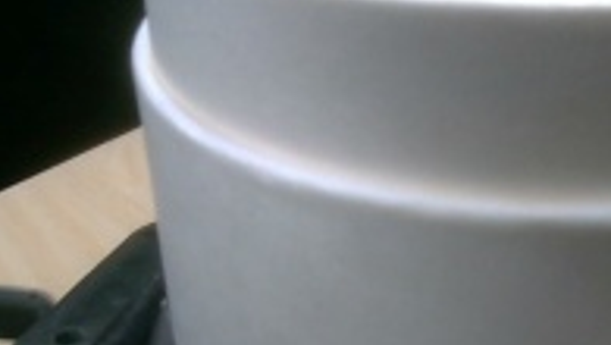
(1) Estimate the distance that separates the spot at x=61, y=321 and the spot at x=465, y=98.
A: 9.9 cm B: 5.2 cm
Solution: B: 5.2 cm
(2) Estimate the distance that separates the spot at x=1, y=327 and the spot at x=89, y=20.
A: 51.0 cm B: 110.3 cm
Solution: A: 51.0 cm
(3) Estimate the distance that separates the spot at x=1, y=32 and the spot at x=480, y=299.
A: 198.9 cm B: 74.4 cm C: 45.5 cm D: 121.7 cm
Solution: B: 74.4 cm
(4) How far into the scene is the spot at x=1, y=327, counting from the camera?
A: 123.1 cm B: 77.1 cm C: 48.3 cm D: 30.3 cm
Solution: D: 30.3 cm
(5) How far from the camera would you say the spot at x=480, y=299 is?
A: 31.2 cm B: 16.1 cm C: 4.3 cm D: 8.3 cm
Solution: C: 4.3 cm
